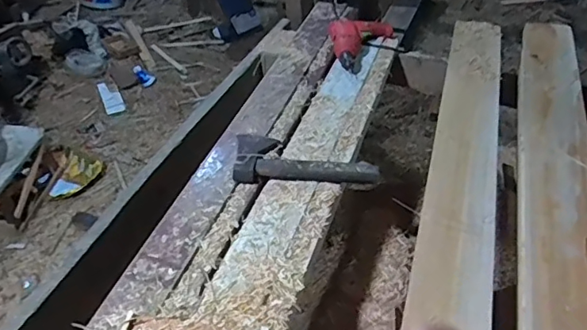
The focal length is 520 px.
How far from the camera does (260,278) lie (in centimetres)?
80.4

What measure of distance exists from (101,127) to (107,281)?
138.5cm

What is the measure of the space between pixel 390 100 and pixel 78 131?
1.268 metres

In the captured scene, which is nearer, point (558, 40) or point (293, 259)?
point (293, 259)

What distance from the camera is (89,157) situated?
1978 millimetres

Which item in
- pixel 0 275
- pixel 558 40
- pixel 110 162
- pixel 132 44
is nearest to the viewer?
pixel 558 40

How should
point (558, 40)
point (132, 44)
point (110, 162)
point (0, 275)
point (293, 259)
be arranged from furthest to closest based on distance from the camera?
point (132, 44) → point (110, 162) → point (0, 275) → point (558, 40) → point (293, 259)

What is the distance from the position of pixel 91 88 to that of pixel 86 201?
2.244 ft

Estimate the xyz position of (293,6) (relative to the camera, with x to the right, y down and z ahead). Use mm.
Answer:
(-1, -538, 1773)

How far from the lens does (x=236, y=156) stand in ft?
3.261

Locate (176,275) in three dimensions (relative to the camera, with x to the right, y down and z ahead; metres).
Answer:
(-0.181, 0.172, 0.809)

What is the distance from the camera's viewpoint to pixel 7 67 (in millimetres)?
2123

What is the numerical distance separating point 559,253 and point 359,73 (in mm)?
645

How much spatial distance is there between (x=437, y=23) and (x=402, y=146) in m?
0.953

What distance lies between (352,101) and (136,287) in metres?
0.634

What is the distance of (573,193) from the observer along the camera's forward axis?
0.892m

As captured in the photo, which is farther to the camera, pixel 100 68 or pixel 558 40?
pixel 100 68

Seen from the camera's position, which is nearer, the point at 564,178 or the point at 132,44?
the point at 564,178

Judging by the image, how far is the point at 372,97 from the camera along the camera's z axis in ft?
3.913

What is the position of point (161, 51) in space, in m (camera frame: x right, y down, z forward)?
(-0.660, -0.565, 2.607)

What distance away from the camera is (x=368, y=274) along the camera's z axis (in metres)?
1.060

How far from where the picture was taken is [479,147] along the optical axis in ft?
3.185

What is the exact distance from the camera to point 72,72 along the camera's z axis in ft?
7.707
